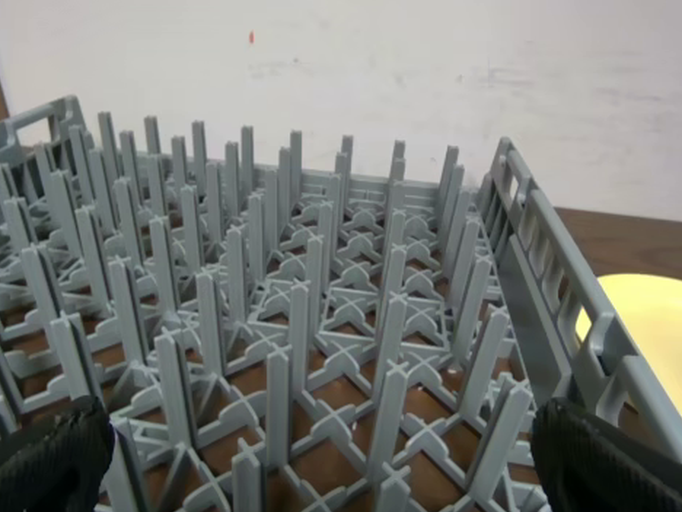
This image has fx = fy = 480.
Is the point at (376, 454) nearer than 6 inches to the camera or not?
no
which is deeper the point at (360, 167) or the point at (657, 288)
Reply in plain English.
Comparing the point at (657, 288) and the point at (360, 167), the more distant object is the point at (360, 167).
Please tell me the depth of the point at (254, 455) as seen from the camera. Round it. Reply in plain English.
The range from the camera to the point at (254, 455) is 7 inches.
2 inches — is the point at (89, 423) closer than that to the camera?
no
